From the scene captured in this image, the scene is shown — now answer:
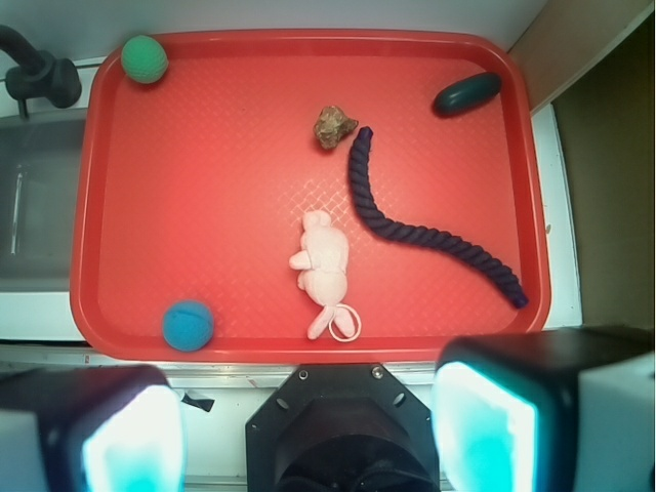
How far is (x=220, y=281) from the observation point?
0.974 feet

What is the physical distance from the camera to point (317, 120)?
0.286 meters

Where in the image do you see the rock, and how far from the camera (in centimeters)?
[332,125], 27.9 centimeters

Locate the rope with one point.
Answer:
(410,233)

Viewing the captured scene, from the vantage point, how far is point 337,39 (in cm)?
30.7

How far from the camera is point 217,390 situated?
28.7 cm

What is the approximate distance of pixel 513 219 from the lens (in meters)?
0.300

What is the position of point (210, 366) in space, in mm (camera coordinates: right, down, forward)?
(-87, 99, 288)

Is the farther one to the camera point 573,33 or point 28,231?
point 28,231

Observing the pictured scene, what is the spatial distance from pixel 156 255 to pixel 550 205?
366 mm

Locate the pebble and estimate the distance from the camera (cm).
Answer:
[467, 94], 29.4 cm

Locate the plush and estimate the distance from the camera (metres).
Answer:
(327, 263), 0.263 metres

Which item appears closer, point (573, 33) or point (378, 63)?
point (573, 33)

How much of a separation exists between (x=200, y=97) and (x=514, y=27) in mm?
302

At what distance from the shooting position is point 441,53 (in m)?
0.312

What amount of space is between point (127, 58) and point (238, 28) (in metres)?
0.106

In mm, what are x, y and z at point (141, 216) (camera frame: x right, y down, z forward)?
(-154, -31, 303)

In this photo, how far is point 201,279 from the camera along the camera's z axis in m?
0.297

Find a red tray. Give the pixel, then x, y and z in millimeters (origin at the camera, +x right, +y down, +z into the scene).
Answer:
(205, 155), at (-97, -88, 308)

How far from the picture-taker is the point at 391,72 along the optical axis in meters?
0.314

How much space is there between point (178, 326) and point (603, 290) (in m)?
0.359
